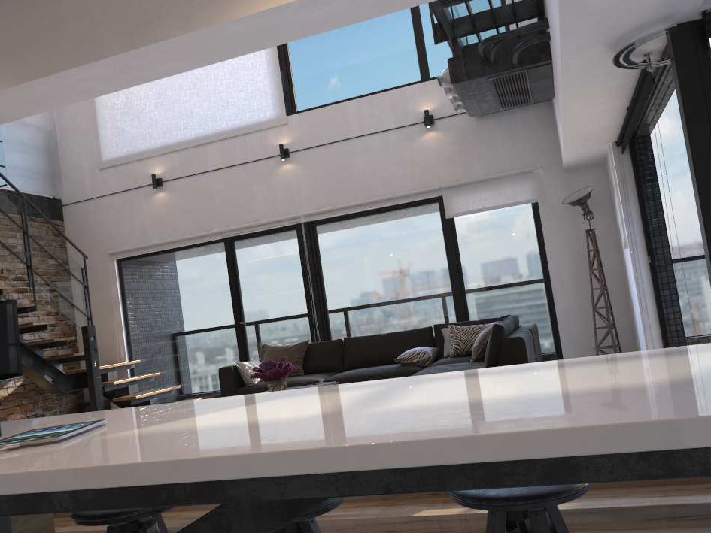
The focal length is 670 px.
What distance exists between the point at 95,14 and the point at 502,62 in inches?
112

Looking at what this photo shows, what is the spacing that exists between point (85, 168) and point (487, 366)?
6.14 meters

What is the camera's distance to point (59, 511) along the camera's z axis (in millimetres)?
1028

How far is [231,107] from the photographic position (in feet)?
26.1

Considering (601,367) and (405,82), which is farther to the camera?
(405,82)

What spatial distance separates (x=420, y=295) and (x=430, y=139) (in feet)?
5.53

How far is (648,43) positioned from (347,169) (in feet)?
14.3

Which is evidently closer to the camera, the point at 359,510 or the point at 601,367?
the point at 601,367

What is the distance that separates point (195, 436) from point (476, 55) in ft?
14.1

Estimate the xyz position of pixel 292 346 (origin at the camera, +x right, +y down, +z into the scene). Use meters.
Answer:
(-0.66, 0.84, 6.98)

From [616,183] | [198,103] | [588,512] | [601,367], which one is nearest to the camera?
[601,367]

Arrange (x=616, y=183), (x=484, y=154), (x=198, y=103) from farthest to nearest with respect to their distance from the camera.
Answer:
(x=198, y=103) → (x=484, y=154) → (x=616, y=183)

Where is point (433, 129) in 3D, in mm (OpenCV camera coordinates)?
(842, -1474, 7217)

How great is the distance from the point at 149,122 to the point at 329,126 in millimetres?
2388

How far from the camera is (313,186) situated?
25.0ft

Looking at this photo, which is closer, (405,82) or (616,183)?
(616,183)

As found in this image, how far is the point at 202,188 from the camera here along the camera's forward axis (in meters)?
8.05

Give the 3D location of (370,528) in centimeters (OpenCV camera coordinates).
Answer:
(7, 127, 323)

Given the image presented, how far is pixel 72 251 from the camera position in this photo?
859 cm

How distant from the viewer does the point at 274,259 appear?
7.83 m

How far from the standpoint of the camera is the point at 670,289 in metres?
5.57

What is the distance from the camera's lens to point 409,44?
7400 millimetres

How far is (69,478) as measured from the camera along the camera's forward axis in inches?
39.9
